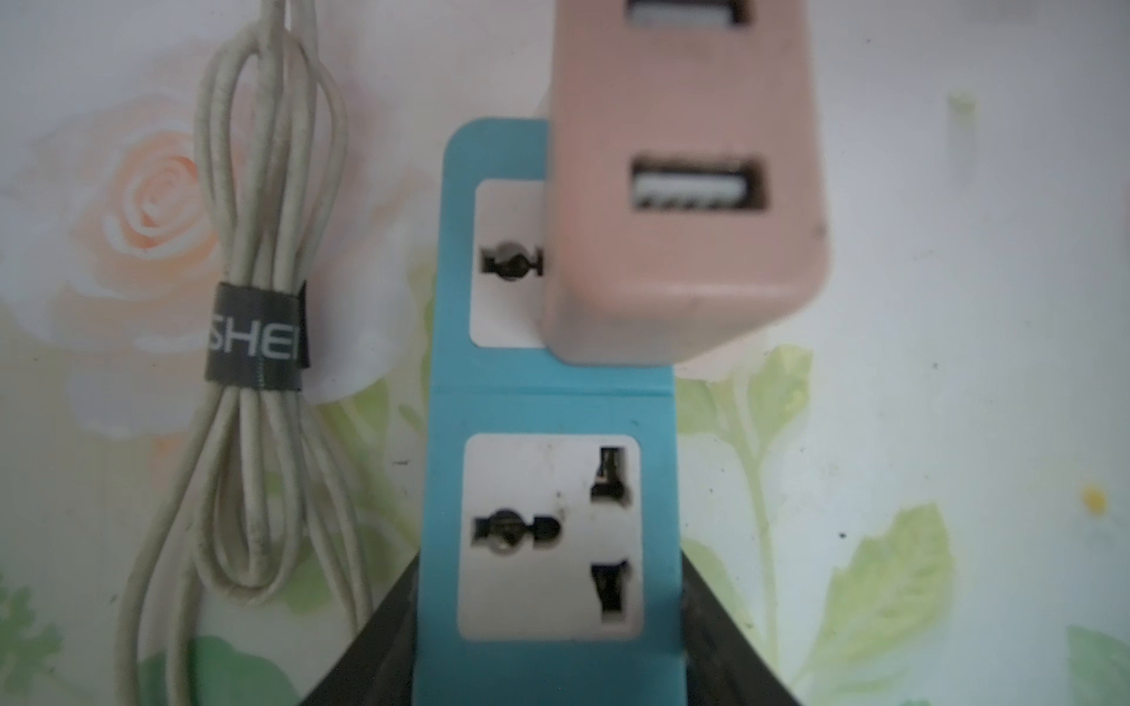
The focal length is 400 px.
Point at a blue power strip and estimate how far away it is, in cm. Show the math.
Position in the image: (500, 390)
Edges: (429, 412), (674, 412)
Size in pixels = 674 - 429 = 245 px
Actual size: about 4.8 cm
Distance from the camera = focal length * actual size / size in pixels = 400 * 4.8 / 245 = 7.8 cm
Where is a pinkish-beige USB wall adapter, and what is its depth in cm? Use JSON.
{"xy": [645, 133], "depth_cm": 5.0}
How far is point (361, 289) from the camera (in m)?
0.113
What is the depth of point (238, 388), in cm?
10.2
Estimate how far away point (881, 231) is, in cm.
12.1
